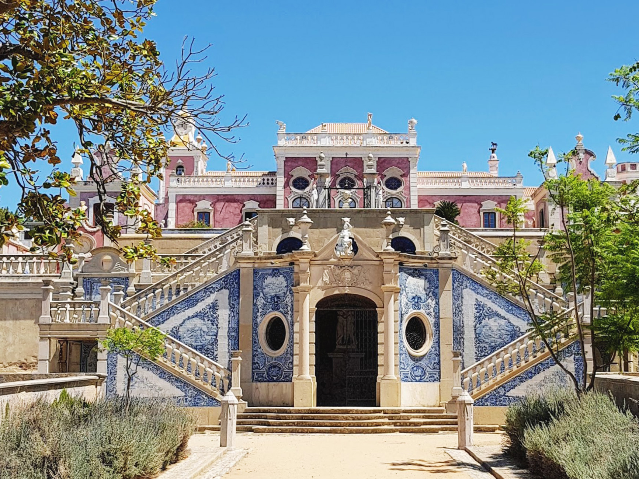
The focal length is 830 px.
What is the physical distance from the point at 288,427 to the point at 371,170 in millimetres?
13716

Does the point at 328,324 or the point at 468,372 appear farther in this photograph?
the point at 328,324

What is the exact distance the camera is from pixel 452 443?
16594 millimetres

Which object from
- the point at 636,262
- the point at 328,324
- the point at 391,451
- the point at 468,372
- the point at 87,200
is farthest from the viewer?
the point at 87,200

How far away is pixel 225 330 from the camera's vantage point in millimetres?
21142

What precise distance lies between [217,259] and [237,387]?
3850mm

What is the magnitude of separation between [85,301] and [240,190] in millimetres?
25512

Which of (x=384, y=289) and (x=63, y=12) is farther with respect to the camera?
(x=384, y=289)

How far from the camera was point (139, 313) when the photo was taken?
21.2m

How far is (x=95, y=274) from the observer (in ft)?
84.2

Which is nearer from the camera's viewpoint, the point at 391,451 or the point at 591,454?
the point at 591,454

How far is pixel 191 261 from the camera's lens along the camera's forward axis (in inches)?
946

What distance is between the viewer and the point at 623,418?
33.8ft

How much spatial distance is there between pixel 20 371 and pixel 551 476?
16.9 meters

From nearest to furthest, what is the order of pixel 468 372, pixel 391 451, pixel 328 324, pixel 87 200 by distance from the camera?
pixel 391 451 < pixel 468 372 < pixel 328 324 < pixel 87 200

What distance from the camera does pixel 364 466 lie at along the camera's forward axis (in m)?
13.2

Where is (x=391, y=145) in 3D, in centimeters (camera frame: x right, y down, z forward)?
(399, -523, 4603)

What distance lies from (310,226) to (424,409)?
564 centimetres

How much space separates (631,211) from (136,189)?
6.06m

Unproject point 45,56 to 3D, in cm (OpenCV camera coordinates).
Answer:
(-277, -185, 844)

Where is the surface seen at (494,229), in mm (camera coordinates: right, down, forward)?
(7227, -404, 34091)

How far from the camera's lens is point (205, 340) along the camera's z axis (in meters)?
21.2

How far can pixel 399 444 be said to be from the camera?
54.1 feet
